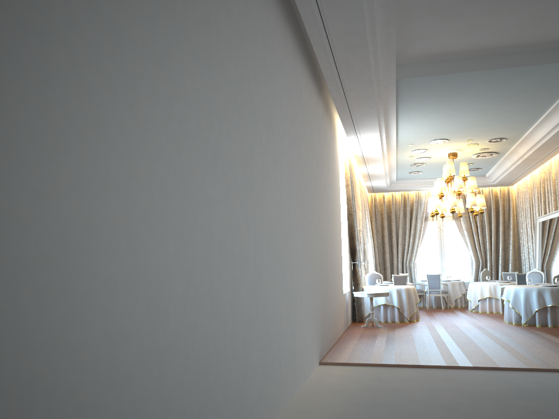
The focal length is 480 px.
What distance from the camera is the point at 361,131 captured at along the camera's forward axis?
981cm

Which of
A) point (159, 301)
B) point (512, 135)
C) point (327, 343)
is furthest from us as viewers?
point (512, 135)

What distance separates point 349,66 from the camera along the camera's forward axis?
667 centimetres

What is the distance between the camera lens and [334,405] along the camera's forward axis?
15.6 ft

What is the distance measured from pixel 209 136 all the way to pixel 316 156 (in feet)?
14.6

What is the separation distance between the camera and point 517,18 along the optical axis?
6.42 meters

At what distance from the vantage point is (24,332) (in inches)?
58.3

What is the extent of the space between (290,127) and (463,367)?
12.7ft

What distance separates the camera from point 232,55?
11.8ft

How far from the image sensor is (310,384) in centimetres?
563

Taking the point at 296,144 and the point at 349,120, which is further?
the point at 349,120

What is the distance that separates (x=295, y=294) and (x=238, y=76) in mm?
2640

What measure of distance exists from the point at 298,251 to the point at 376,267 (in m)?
12.4

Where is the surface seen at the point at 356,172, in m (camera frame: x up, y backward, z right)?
(1.06, -13.92, 2.22)

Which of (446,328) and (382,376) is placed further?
(446,328)

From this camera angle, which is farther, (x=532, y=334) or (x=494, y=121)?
(x=494, y=121)

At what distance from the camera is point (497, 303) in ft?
44.3

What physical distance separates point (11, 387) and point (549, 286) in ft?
37.2

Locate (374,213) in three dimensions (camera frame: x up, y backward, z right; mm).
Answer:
(-151, -17894, 3501)

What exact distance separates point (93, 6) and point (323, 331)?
617cm

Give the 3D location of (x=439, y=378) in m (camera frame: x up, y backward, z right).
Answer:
(-2.04, -5.83, 1.92)

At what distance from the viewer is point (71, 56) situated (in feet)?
5.77

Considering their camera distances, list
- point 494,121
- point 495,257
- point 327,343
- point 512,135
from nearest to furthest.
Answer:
point 327,343 → point 494,121 → point 512,135 → point 495,257
